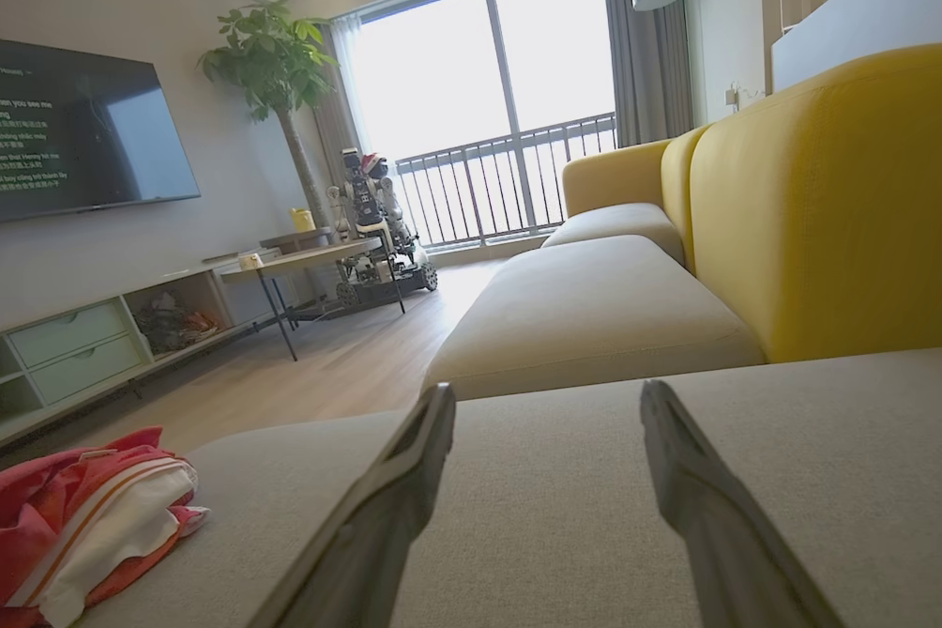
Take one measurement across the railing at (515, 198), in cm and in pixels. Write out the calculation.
Actual size ≈ 73.4 cm
Opposite edges: (501, 137), (524, 234)
Size in pixels = sqrt((524 - 501)^2 + (234 - 137)^2) = 100 px
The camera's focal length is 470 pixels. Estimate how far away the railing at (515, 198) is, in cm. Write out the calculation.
Distance = focal length * actual size / size in pixels = 470 * 73.4 / 100 = 345.0 cm
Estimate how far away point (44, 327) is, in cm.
162.0
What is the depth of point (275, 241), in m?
2.632
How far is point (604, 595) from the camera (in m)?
0.254
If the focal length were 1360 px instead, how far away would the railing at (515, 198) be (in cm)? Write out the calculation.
Distance = focal length * actual size / size in pixels = 1360 * 73.4 / 100 = 998.2 cm
